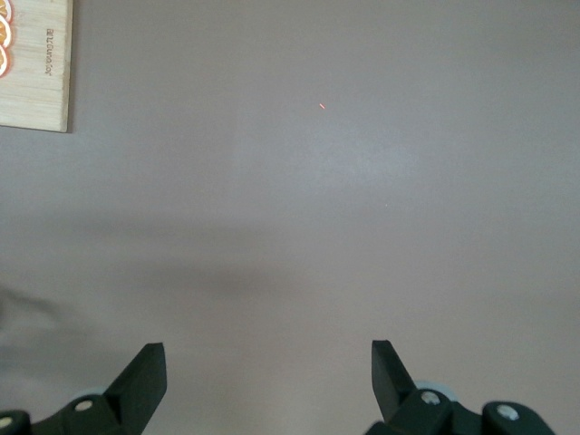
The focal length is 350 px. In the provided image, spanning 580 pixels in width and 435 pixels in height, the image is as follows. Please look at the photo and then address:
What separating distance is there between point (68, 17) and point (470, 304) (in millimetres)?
819

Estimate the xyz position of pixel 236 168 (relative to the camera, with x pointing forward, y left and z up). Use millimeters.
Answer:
(585, 92, 85)

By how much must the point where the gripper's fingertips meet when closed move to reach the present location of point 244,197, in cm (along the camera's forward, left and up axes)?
(42.6, 7.0, 9.6)

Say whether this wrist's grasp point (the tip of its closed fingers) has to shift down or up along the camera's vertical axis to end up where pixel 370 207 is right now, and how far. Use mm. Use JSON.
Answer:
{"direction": "up", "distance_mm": 78}

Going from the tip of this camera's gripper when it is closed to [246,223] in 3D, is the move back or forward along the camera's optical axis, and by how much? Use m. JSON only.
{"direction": "forward", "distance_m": 0.430}

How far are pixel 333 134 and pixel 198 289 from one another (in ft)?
1.148

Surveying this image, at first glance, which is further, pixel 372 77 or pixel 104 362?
pixel 104 362

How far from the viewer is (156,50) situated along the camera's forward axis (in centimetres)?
56.6

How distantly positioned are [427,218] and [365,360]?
0.887ft

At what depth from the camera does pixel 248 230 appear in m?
0.595

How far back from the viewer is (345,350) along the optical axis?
616 millimetres

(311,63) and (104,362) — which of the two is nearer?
(311,63)

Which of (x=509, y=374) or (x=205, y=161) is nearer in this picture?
(x=205, y=161)

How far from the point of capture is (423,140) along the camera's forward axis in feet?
1.913

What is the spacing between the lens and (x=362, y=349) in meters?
0.616

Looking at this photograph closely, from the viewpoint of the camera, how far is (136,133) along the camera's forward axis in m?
0.578

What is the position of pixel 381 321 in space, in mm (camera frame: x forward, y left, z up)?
(612, -155, -179)

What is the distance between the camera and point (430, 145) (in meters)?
0.584

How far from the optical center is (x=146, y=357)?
0.430 feet

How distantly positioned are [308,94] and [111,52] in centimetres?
32.8

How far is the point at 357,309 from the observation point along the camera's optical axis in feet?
2.000

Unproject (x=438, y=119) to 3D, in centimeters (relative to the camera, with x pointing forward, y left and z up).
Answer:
(58.0, -24.2, 16.6)

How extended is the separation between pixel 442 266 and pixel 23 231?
2.364 ft

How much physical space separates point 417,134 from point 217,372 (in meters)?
0.537

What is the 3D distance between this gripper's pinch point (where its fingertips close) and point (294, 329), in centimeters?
46.8
